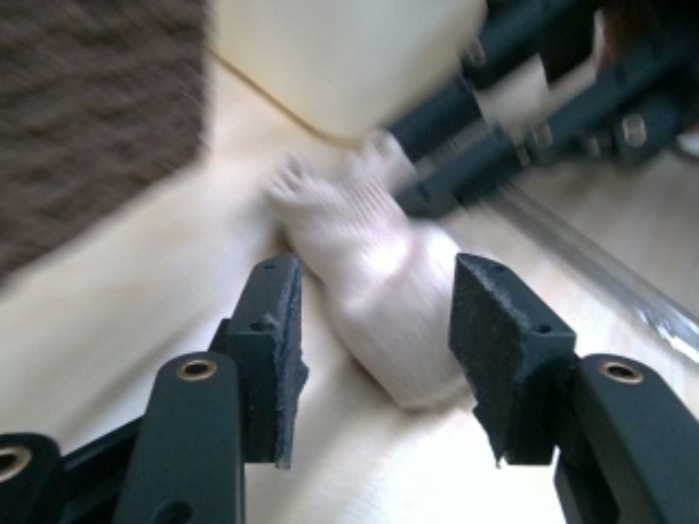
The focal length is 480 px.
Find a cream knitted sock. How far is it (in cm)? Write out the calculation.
Position in the image: (378, 256)
Edges: (336, 170), (452, 398)
Size in the image = sqrt((452 - 336)**2 + (398 - 170)**2) = 256 px
Physical size ~ 7.5 cm
Distance from the camera = focal length * physical size / size in the image = 480 * 7.5 / 256 = 14.1 cm
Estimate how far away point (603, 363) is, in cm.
6.7
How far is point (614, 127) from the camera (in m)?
0.128
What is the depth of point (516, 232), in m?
0.196
